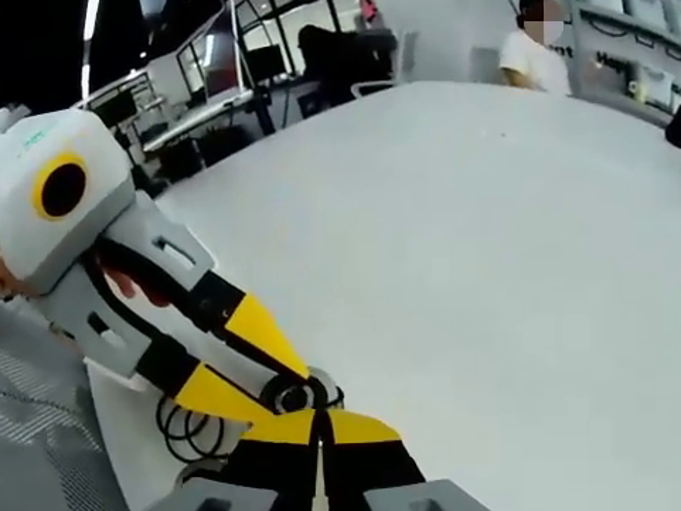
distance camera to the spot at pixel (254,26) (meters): 2.672
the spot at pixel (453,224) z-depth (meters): 0.236
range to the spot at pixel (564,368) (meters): 0.122
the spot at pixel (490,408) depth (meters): 0.121
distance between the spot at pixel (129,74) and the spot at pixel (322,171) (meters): 4.383
